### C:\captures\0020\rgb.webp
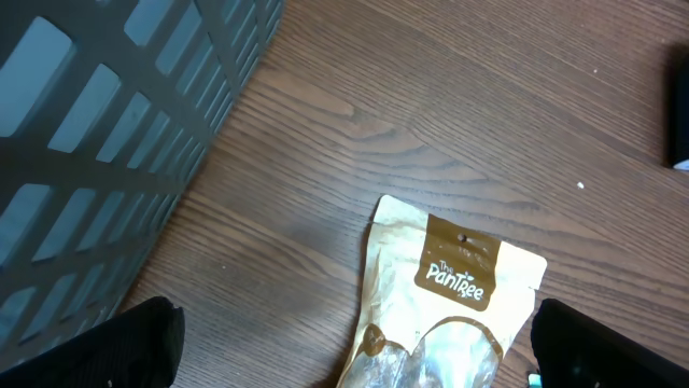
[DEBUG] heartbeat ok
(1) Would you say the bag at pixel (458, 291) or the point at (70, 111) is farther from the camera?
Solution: The bag at pixel (458, 291)
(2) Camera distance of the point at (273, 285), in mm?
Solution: 281 mm
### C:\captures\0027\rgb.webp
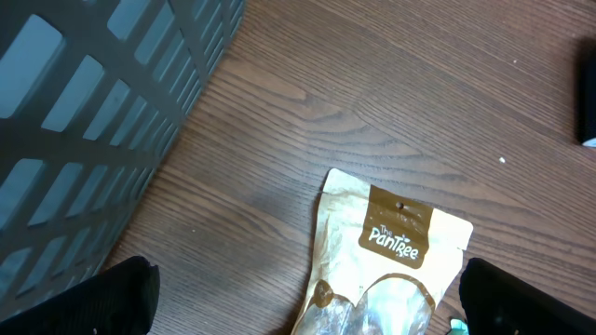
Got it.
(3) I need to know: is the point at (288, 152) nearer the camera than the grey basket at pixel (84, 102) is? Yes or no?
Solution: No
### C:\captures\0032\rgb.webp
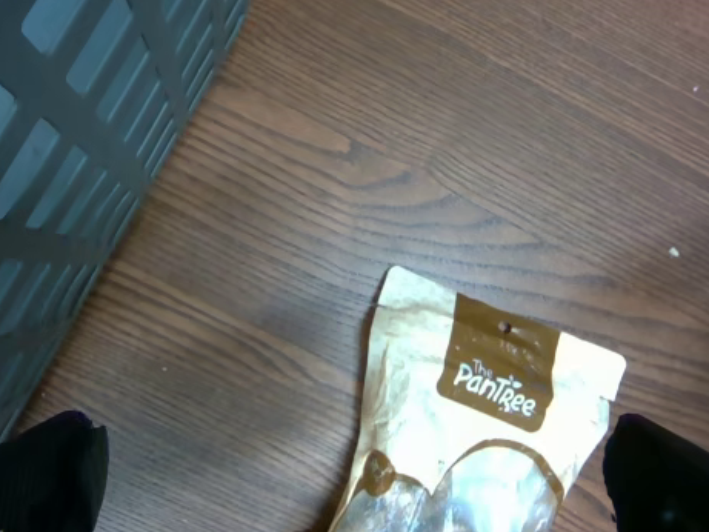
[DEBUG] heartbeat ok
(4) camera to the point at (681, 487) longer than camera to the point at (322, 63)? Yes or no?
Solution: No
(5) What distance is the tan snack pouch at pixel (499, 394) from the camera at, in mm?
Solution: 280 mm
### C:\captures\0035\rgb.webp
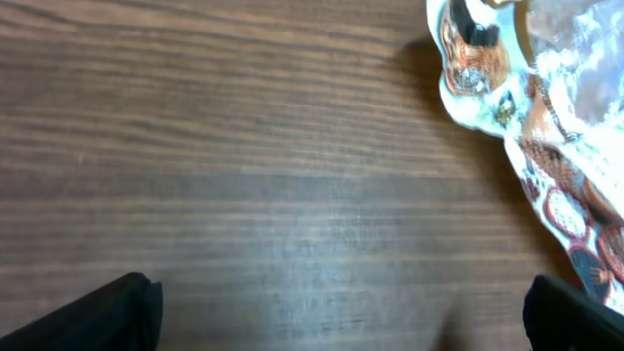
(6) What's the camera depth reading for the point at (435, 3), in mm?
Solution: 137 mm
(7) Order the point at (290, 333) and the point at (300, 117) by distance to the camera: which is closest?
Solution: The point at (290, 333)
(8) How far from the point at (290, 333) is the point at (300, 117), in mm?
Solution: 73 mm
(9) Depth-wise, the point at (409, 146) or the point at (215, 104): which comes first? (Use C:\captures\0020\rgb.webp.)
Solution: The point at (215, 104)
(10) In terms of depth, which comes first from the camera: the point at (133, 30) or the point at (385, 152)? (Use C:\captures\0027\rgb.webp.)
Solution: The point at (133, 30)
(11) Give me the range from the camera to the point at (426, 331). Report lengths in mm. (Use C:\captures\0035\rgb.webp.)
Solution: 114 mm
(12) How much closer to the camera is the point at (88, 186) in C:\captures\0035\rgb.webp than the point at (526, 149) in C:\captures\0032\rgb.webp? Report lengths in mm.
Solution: 202 mm
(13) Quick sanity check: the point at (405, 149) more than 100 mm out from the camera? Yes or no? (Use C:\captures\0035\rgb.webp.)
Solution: Yes
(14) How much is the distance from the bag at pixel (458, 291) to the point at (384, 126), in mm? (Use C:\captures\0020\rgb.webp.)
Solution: 148 mm
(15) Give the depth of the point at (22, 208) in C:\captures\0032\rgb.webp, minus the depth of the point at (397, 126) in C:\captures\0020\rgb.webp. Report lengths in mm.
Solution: -163 mm
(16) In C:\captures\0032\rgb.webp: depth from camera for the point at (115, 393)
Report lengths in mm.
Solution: 270 mm
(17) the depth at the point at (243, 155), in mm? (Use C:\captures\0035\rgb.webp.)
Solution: 127 mm
